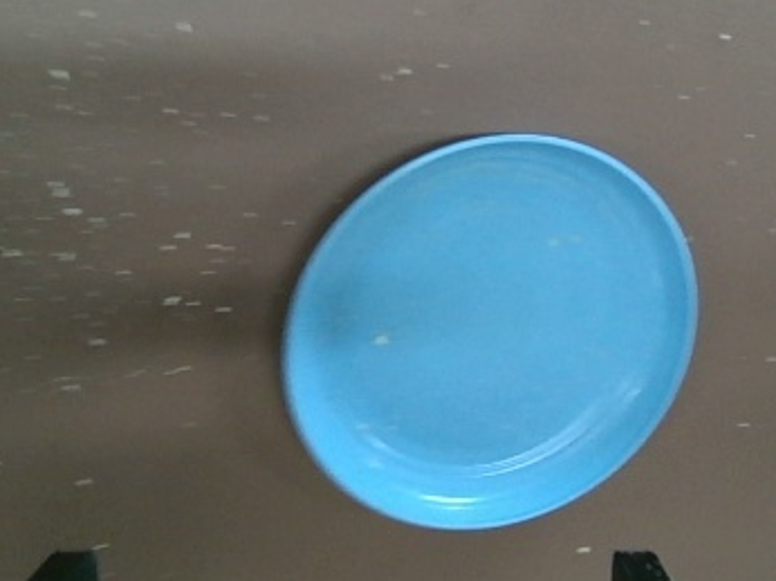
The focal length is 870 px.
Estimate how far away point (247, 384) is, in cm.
40.5
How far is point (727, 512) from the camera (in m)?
0.508
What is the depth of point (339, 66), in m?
0.371
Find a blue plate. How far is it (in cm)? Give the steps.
Pixel: (492, 315)
Opposite edges: (338, 483), (641, 181)
Span in the image = √((641 - 338)² + (483 - 181)²) = 428 px
Actual span ≈ 20.0 cm
Distance from the camera = focal length · actual span / span in the image = 870 · 20.0 / 428 = 40.7 cm
